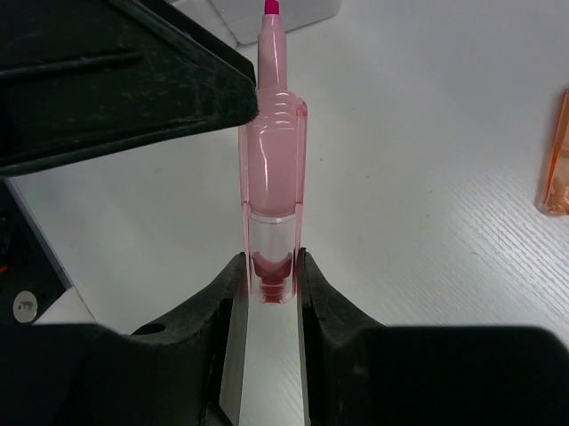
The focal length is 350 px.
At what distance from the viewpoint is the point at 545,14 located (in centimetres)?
24.0

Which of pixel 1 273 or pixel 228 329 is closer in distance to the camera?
pixel 228 329

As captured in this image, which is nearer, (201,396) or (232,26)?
(201,396)

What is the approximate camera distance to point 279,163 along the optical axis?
13.3cm

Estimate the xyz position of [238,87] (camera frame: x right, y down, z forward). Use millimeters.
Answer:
(-14, -38, 104)

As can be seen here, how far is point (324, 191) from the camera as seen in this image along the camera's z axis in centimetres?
26.8

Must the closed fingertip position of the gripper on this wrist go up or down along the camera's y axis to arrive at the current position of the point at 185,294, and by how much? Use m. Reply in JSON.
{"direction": "down", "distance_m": 0.046}

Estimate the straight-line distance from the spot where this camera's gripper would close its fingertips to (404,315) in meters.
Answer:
0.14

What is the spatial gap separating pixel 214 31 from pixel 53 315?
0.29m

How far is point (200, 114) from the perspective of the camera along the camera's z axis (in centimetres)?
10.5

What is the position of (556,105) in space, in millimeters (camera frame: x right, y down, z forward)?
(179, -73, 230)

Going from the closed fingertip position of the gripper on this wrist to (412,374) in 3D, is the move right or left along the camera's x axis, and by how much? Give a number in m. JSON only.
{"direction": "right", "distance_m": 0.016}

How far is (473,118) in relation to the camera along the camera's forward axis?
24.4 centimetres

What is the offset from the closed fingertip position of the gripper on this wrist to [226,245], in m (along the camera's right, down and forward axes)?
(-0.043, 0.005, 0.136)

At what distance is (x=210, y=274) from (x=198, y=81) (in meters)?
0.21

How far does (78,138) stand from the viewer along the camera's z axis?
0.10 m

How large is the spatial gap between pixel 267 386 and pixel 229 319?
7.73 inches

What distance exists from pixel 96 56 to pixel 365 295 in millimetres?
214

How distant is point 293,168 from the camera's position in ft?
0.44

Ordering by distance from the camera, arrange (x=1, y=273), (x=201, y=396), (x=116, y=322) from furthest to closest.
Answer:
(x=1, y=273), (x=116, y=322), (x=201, y=396)

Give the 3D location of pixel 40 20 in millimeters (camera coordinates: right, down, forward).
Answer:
(-62, -49, 88)

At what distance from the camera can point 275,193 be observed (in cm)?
13.6

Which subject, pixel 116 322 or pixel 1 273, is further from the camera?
pixel 1 273

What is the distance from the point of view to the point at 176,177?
0.31 m

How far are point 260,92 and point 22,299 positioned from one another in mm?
339

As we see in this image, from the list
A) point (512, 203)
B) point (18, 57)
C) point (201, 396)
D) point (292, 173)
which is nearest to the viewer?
point (201, 396)

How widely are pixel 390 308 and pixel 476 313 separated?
5.4 cm
